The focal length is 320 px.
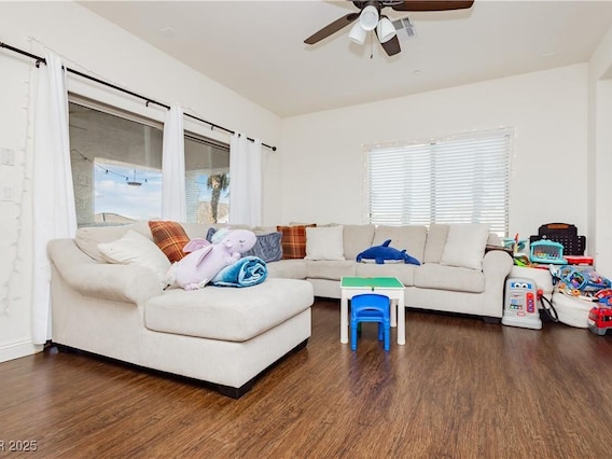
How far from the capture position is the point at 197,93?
3.83 meters

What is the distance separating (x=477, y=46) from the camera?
123 inches

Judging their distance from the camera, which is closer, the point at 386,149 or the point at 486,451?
the point at 486,451

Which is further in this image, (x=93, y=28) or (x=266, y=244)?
(x=266, y=244)

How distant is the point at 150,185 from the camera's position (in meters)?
3.41

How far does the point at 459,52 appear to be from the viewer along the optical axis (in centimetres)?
324

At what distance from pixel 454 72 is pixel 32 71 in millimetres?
4016

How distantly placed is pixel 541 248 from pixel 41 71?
475cm

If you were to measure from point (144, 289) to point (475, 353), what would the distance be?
86.1 inches

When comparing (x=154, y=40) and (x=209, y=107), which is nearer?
(x=154, y=40)

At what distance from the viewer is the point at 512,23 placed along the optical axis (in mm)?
2750

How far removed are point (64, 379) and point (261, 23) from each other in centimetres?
305

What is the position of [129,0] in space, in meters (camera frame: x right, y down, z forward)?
(-1.40, -1.83, 2.62)

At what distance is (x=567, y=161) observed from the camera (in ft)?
11.5

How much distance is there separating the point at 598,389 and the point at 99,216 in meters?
3.81

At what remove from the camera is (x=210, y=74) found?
12.8ft

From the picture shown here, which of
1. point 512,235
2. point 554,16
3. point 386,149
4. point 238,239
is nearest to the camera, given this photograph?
point 238,239

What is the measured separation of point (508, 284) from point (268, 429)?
249 centimetres

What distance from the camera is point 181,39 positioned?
3163mm

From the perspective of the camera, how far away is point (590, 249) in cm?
328

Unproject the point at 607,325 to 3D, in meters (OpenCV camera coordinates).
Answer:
(2.41, 0.77, 2.43)

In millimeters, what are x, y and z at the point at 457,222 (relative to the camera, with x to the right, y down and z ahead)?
(2025, -93, 4151)

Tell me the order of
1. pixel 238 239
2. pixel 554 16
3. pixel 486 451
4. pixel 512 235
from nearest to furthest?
pixel 486 451 < pixel 238 239 < pixel 554 16 < pixel 512 235
